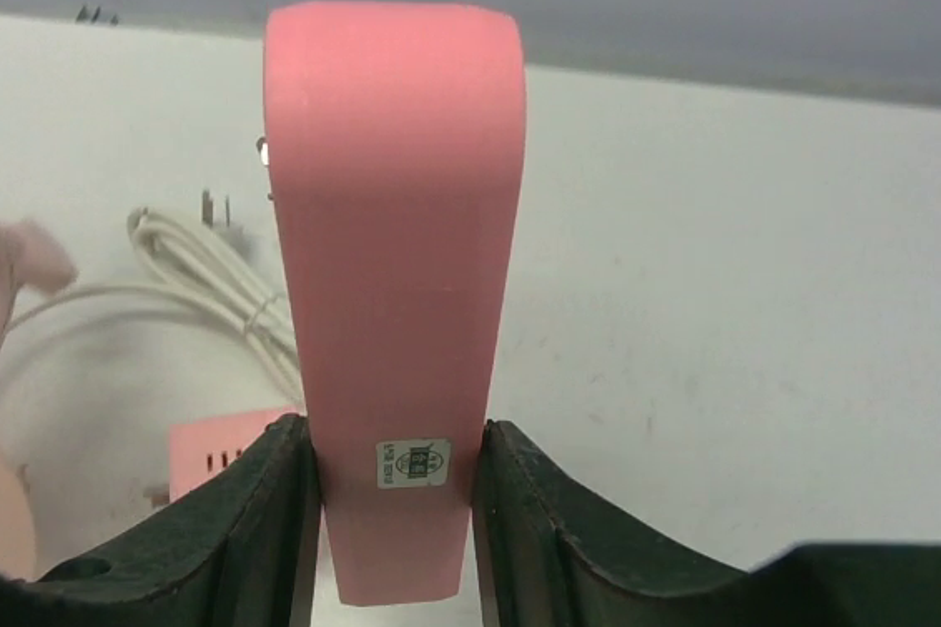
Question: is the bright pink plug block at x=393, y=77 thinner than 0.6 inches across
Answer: no

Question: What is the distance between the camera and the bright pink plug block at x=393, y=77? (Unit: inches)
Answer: about 3.0 inches

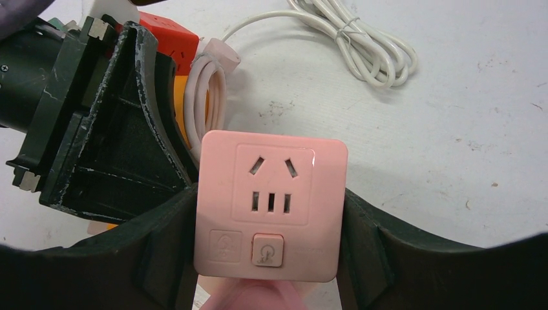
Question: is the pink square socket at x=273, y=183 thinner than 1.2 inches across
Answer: no

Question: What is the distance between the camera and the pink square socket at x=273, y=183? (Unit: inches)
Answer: about 4.2 inches

